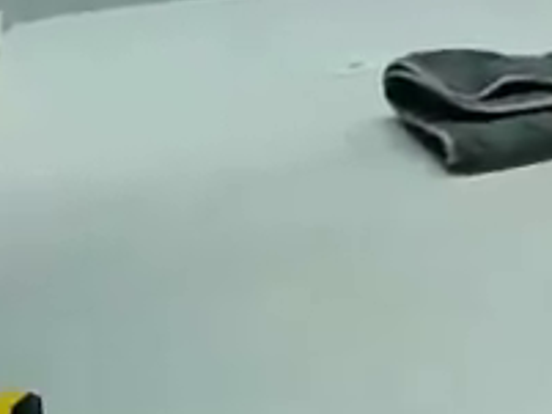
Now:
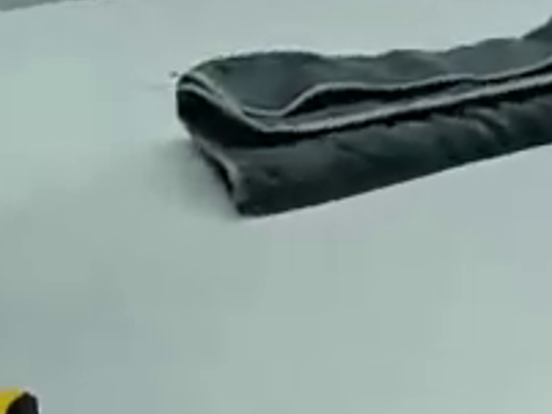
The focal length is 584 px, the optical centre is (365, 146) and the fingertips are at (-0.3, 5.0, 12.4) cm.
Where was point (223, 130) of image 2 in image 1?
[433, 108]
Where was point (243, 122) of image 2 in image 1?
[451, 102]
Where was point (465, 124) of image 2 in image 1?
out of view
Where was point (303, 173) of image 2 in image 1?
[499, 144]
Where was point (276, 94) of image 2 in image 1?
[471, 81]
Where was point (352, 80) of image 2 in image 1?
[528, 74]
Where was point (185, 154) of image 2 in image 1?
[392, 129]
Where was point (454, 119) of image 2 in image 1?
out of view
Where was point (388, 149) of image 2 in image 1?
out of view
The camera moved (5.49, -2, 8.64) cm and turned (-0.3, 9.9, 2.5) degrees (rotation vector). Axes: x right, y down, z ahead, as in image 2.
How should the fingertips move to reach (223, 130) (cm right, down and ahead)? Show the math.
In image 1: (433, 108)
Lens distortion: small
Without the rotation = (433, 108) rotated by (0.3, -9.9, -2.5) degrees = (330, 104)
Shift in x = 330 - 223 = 107 px
Pixels from centre = 330 - 365 = -35 px
Depth = (focal length * move right - pixels from centre * move ahead) / shift = (584 * 5.49 - (-35) * 8.64) / 107 = (3206.16 - (-302.4)) / 107 = 3508.56 / 107 = 32.8 cm
Right of the camera = (x - centre x) * depth / focal length = (223 - 365) * 32.8 / 584 = -8.0 cm
Down from the camera = (y - centre y) * depth / focal length = (130 - 146) * 32.8 / 584 = -0.9 cm
From the fingertips = (right, down, depth) - fingertips = (-8.0, -0.9, 32.8) - (-0.3, 5.0, 12.4) = (-7.7, -5.9, 20.4) cm
Would the fingertips close on that exact spot? no
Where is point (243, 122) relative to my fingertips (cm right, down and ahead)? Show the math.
In image 1: (451, 102)
Lens distortion: small
Without the rotation = (451, 102) rotated by (0.3, -9.9, -2.5) degrees = (347, 98)
Shift in x = 347 - 243 = 104 px
Pixels from centre = 347 - 365 = -18 px
Depth = (focal length * move right - pixels from centre * move ahead) / shift = (584 * 5.49 - (-18) * 8.64) / 104 = (3206.16 - (-155.52)) / 104 = 3361.68 / 104 = 32.3 cm
Right of the camera = (x - centre x) * depth / focal length = (243 - 365) * 32.3 / 584 = -6.7 cm
Down from the camera = (y - centre y) * depth / focal length = (122 - 146) * 32.3 / 584 = -1.3 cm
From the fingertips = (right, down, depth) - fingertips = (-6.7, -1.3, 32.3) - (-0.3, 5.0, 12.4) = (-6.4, -6.3, 19.9) cm
Would the fingertips close on that exact spot? no
